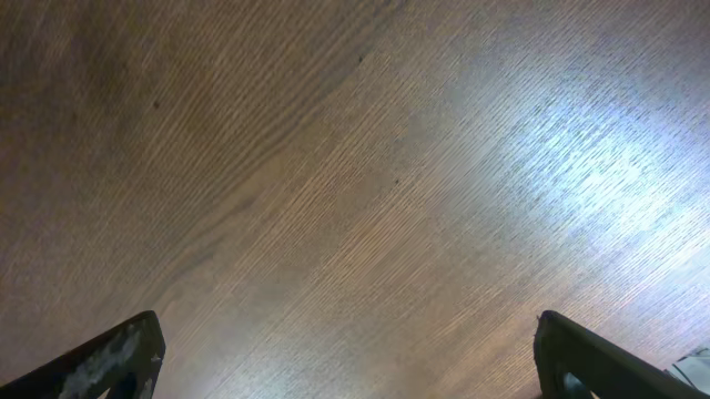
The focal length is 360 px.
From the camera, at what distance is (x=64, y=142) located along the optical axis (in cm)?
22.1

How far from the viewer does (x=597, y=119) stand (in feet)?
0.76

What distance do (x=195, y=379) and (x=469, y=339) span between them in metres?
0.23

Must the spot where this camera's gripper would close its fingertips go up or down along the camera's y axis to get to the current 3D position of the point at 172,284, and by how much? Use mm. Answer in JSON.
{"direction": "down", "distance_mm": 29}

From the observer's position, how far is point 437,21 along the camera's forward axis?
205 mm

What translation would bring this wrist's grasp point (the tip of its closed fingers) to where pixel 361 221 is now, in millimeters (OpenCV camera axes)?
(7, -19, 156)

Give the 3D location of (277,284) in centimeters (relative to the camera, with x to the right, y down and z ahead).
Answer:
(-5.5, 6.4, 26.7)

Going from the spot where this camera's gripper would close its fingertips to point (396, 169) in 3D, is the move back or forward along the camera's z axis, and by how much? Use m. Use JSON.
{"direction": "forward", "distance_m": 0.142}

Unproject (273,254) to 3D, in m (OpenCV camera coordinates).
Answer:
(-0.056, 0.040, 0.257)

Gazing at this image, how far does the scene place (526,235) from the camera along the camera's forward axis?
0.856ft

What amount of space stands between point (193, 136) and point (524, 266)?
0.822 feet

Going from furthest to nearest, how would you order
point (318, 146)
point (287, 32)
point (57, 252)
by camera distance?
point (57, 252)
point (318, 146)
point (287, 32)

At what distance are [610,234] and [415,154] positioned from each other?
162mm

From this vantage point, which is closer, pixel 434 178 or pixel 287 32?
pixel 287 32

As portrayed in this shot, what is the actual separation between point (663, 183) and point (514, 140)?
118 mm

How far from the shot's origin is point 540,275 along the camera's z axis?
0.28 meters

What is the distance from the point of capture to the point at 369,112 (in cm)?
22.3

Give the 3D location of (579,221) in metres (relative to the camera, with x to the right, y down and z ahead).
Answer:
(0.164, 0.017, 0.258)

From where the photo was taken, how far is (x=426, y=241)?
0.26 meters

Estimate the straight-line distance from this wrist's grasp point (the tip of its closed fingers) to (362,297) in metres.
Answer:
0.18

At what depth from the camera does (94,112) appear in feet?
0.71

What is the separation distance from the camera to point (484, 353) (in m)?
0.30

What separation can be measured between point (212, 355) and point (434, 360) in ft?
0.60

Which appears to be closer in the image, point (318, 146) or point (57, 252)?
point (318, 146)

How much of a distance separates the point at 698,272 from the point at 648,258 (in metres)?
0.05

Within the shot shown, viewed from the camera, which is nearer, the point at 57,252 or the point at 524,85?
the point at 524,85

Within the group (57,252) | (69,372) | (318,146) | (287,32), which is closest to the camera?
(69,372)
